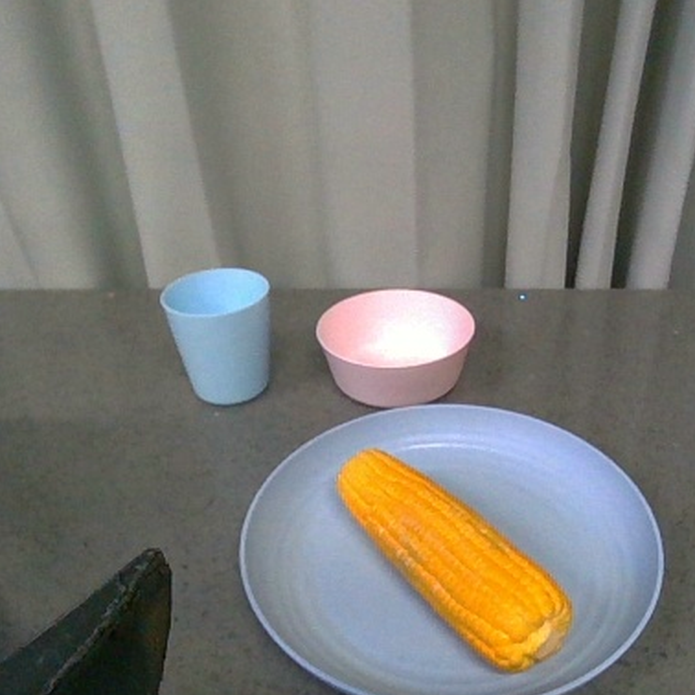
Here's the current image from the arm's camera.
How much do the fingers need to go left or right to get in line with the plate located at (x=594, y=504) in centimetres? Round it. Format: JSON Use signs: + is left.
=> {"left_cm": -10}
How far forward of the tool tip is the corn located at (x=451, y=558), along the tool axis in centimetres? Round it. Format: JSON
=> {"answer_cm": 19}
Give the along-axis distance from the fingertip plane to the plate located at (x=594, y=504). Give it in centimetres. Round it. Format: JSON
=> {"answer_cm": 26}
